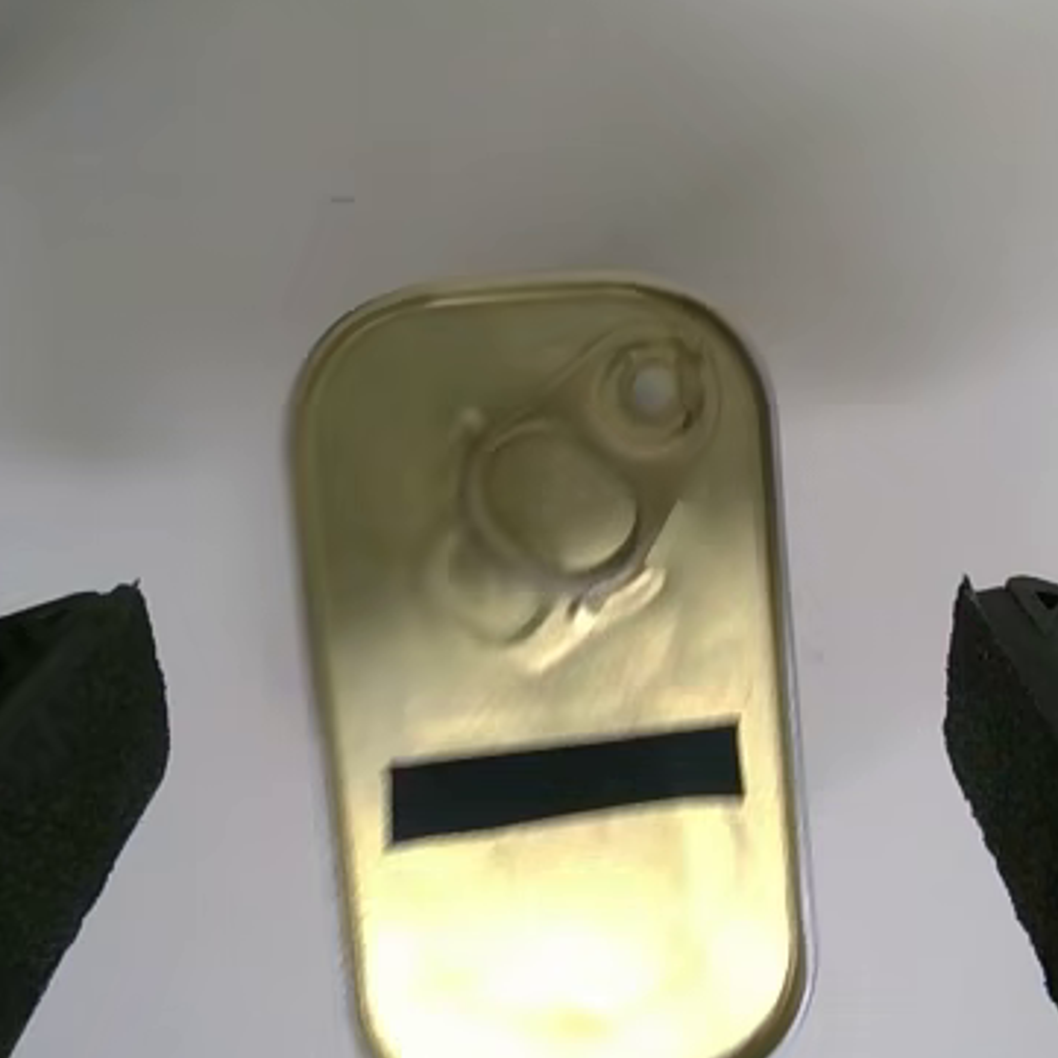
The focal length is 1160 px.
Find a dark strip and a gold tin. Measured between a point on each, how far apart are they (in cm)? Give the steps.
Dark strip: at (514, 786), depth ≈ 17.8 cm
Gold tin: at (534, 458), depth ≈ 17.5 cm
Difference in the image plane ≈ 5.0 cm
Depth difference = 17.8 - 17.5 = 0.3 cm
Distance = √(difference in the image plane² + depth difference²) = √(5.0² + 0.3²) = 5.0 cm
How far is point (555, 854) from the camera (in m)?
0.179
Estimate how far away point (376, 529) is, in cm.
17.2
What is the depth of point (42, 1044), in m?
0.174
